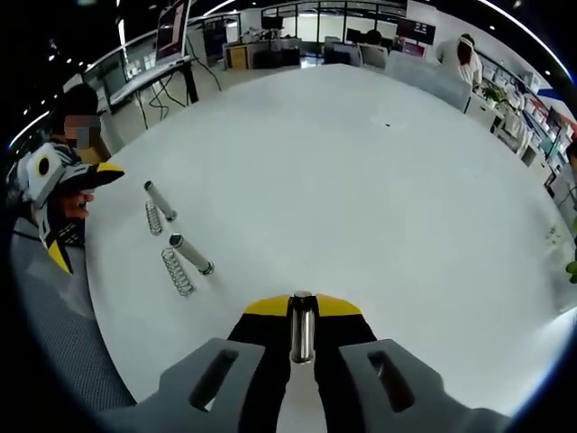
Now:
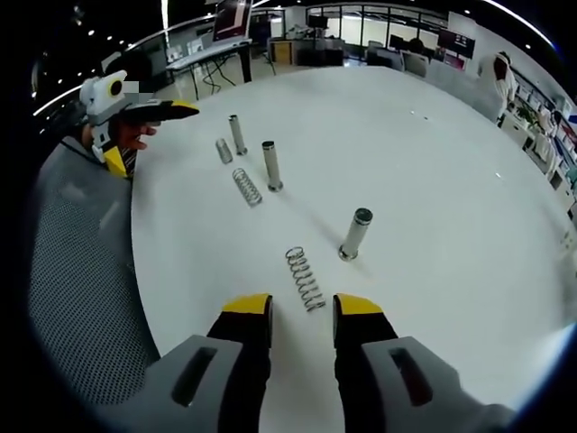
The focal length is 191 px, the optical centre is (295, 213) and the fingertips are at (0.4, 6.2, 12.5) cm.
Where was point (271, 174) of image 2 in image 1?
[195, 262]
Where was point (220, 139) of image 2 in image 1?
[149, 201]
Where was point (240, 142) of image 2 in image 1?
[165, 207]
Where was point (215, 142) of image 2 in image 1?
[145, 206]
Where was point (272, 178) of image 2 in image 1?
[198, 264]
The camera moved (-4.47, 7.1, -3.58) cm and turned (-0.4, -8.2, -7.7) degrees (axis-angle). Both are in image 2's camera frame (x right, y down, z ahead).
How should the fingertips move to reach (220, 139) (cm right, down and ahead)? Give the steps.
In image 1: (149, 201)
Lens distortion: large, but it mostly cancels out here
Corrected for the turn = (149, 201) rotated by (0.4, 8.2, 7.7) degrees = (191, 185)
Shift in y = 185 − 139 = 46 px
Pixels from centre = 185 − 213 = -28 px
Depth = (focal length × move down − pixels from centre × move ahead) ÷ shift = (191 × 7.1 − (-28) × (-3.58)) ÷ 46 = (1356.1 − 100.24) ÷ 46 = 1255.86 ÷ 46 = 27.3 cm
Right of the camera ≈ -12.1 cm
Down from the camera ≈ -11.9 cm
From the fingertips = (right, down, depth) − fingertips = (-12.1, -11.9, 27.3) − (0.4, 6.2, 12.5) = (-12.5, -18.1, 14.8) cm
Between the fingers? no
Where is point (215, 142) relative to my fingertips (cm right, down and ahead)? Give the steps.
In image 1: (145, 206)
Lens distortion: large, but it mostly cancels out here
Corrected for the turn = (145, 206) rotated by (0.4, 8.2, 7.7) degrees = (187, 189)
Shift in y = 189 − 142 = 47 px
Pixels from centre = 189 − 213 = -24 px
Depth = (focal length × move down − pixels from centre × move ahead) ÷ shift = (191 × 7.1 − (-24) × (-3.58)) ÷ 47 = (1356.1 − 85.92) ÷ 47 = 1270.18 ÷ 47 = 27.0 cm
Right of the camera ≈ -12.7 cm
Down from the camera ≈ -11.2 cm
From the fingertips = (right, down, depth) − fingertips = (-12.7, -11.2, 27.0) − (0.4, 6.2, 12.5) = (-13.1, -17.4, 14.5) cm
Between the fingers? no
